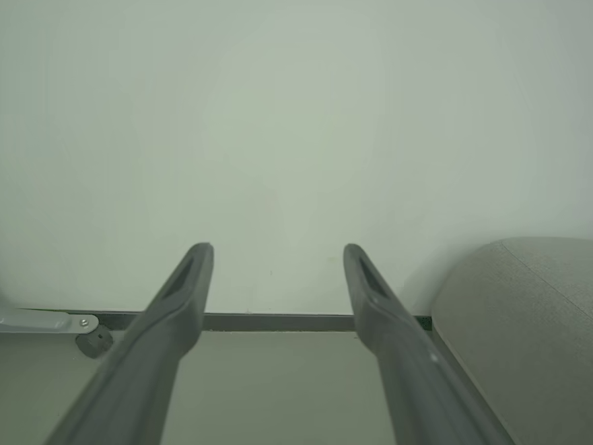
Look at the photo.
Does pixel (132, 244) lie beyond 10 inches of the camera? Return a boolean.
True
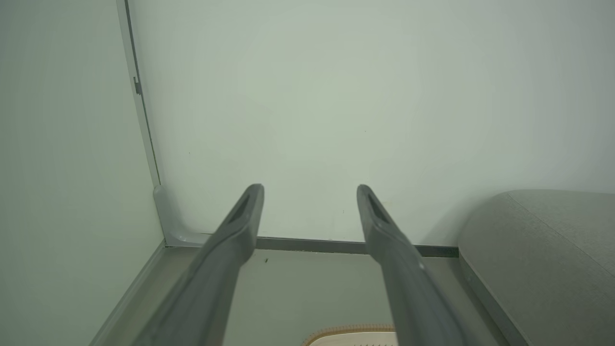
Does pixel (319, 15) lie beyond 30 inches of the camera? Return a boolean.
False
